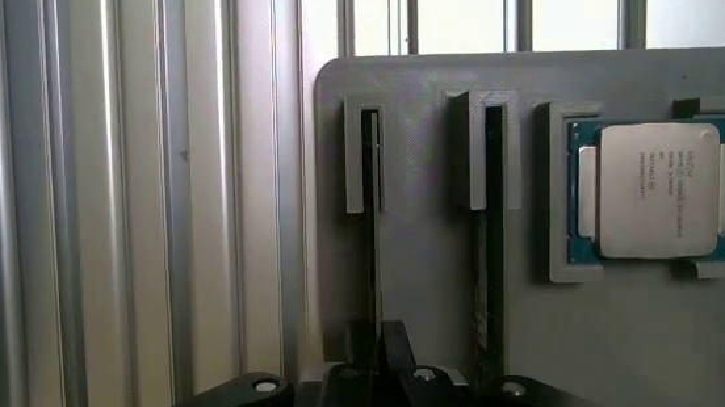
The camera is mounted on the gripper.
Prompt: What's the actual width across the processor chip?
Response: 0.038 metres.

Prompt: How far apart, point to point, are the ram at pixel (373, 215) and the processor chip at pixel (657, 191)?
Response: 0.088 metres.

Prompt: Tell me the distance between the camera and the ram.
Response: 0.160 metres.

